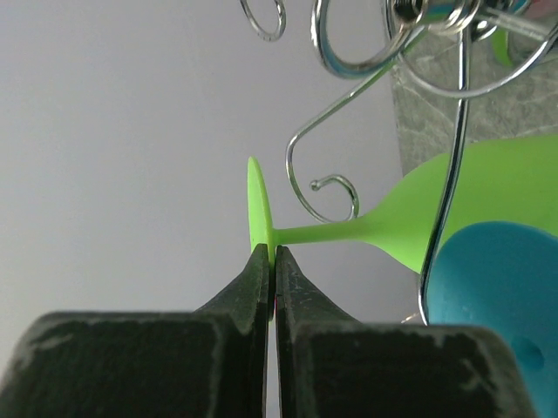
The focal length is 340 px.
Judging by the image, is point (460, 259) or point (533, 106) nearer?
point (460, 259)

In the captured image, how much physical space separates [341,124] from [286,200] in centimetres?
14.8

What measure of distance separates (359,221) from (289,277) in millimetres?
71

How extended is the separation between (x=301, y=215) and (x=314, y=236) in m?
0.387

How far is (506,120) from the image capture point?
409 millimetres

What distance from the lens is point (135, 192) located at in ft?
1.426

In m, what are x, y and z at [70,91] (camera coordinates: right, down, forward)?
(-0.237, -0.136, 0.385)

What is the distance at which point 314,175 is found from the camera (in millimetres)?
536

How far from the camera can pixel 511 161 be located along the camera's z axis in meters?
0.151

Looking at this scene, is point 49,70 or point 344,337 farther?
point 49,70

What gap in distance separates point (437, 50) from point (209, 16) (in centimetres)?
30.5

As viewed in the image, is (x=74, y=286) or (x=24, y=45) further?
(x=74, y=286)

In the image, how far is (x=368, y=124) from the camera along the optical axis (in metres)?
0.557

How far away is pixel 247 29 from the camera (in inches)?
17.63

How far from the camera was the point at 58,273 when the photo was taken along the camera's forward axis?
0.419 m

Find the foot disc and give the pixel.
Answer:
(255, 205)

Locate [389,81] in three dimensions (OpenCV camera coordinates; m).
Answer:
(0.181, -0.212, 0.553)

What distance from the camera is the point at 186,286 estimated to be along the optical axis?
1.596 feet
